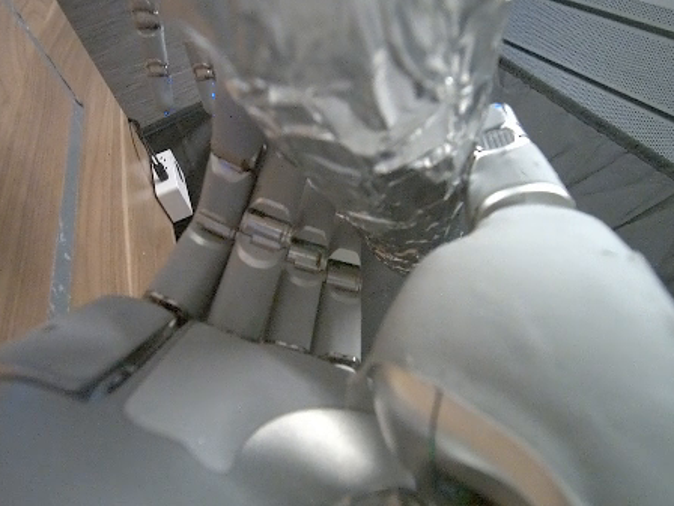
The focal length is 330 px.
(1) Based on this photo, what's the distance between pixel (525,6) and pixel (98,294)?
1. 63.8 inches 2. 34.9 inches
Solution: 1
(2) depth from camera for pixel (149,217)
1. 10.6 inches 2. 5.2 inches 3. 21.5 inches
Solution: 3
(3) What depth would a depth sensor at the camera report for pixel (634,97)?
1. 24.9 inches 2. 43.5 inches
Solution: 2
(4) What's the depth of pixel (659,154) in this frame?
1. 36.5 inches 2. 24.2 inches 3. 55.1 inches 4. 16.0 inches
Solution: 2
